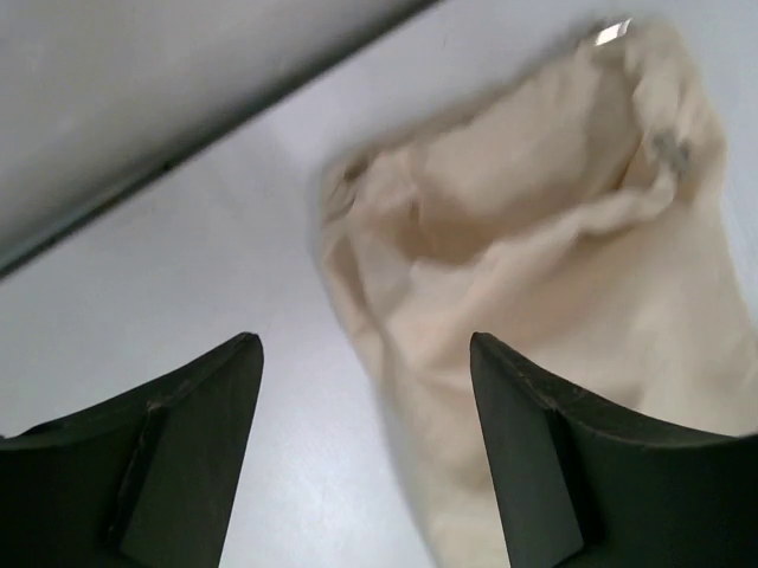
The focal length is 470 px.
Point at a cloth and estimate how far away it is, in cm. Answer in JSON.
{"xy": [546, 219], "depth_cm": 25.9}
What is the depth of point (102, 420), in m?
0.078
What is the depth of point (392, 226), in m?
0.256
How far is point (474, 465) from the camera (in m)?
0.267
